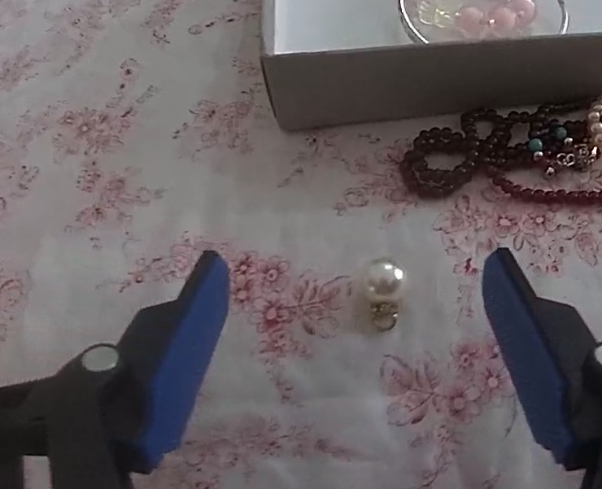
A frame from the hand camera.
pixel 58,63 vs pixel 237,229 nearer: pixel 237,229
depth to the pearl earring at 382,288 (centimetres): 13.3
camera-nearest of pixel 425,279 and pixel 50,85: pixel 425,279
the box at 564,75 distance from lens (centimetres): 14.5
Distance (the box at 564,75, the pearl earring at 382,288) (centimetres): 9.6
camera range to pixel 293,328 (centimetres): 14.0
pixel 460,424 camera distance (centimetres): 11.9
